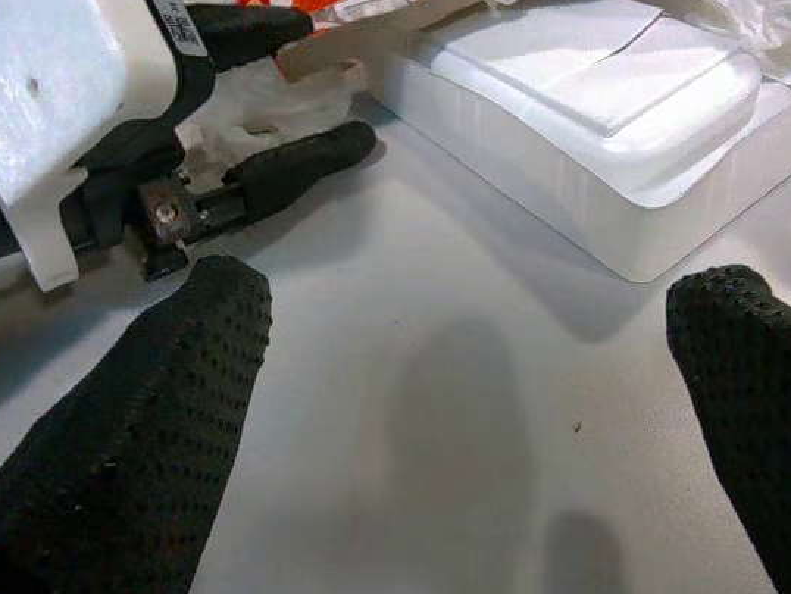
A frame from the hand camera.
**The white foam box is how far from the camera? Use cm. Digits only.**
15.3

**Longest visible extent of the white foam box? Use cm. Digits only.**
14.7

